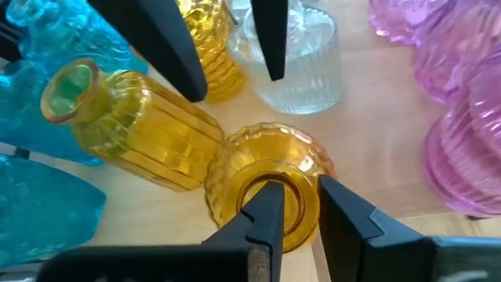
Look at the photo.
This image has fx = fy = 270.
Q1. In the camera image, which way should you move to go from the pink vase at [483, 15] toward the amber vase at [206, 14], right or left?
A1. Left

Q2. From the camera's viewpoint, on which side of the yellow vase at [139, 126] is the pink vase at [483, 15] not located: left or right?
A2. Left

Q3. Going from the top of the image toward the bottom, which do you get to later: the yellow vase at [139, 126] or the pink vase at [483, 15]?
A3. The yellow vase

